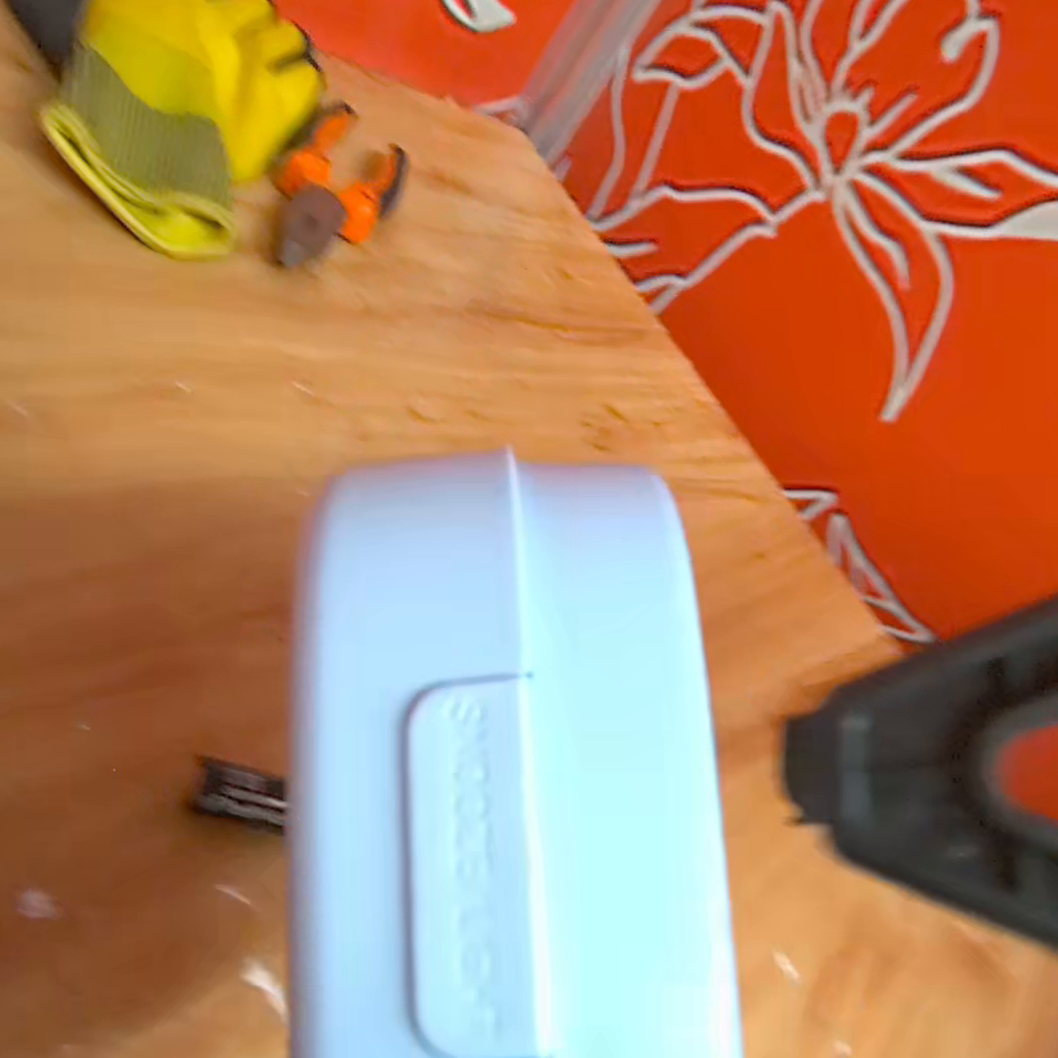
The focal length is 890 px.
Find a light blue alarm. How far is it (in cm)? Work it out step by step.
Pixel: (505, 874)
Edges: (293, 917), (726, 901)
Apparent span = √((726 − 293)² + (917 − 901)²) = 433 px
Real span ≈ 3.8 cm
Distance from the camera = focal length × real span ÷ apparent span = 890 × 3.8 ÷ 433 = 7.8 cm
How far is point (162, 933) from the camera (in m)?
0.208
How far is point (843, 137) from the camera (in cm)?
61.9
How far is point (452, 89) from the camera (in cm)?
67.1
